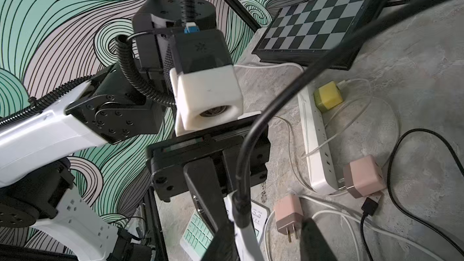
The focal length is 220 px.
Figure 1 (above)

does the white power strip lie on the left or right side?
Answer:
right
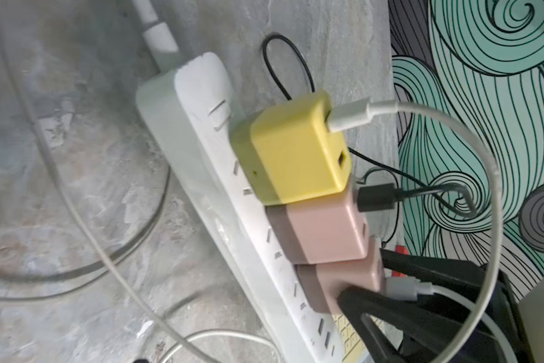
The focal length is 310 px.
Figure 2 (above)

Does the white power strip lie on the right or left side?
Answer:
left
